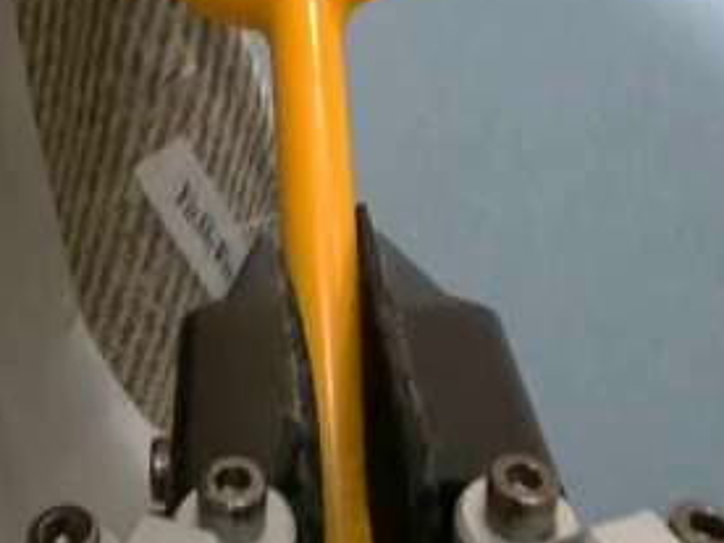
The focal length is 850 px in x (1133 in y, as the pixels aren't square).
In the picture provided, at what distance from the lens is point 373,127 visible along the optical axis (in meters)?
0.54

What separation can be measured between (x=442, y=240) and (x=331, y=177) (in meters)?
0.40

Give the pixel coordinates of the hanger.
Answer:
[316,163]

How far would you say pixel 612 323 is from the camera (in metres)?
0.48

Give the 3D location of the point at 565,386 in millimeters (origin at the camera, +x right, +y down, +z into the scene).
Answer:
(111, 48, 494)

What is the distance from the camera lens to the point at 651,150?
0.48 metres

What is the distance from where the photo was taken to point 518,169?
50.4cm

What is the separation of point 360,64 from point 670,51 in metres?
0.17

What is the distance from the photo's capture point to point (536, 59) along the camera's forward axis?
50.2cm

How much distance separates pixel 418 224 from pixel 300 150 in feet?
1.31

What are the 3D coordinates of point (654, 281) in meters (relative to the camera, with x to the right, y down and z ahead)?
(0.153, 0.004, 0.478)

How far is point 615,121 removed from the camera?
487mm

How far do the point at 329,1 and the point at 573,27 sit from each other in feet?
1.27

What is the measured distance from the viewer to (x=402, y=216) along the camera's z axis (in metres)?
0.53

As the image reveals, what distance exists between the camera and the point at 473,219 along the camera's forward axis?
514mm
